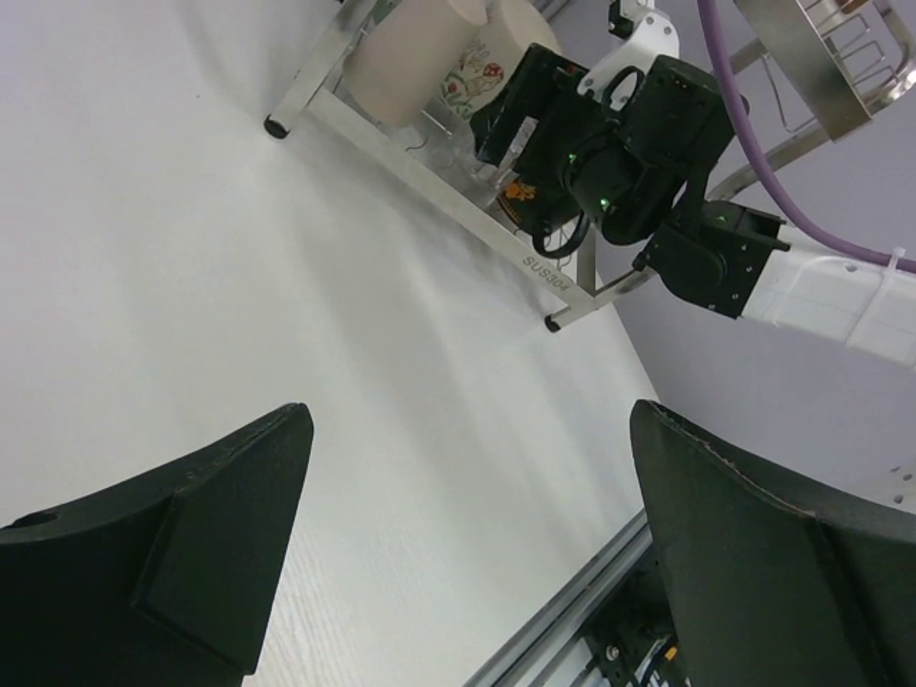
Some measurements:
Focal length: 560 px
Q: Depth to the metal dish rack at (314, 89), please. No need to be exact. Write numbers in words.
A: forty-eight centimetres
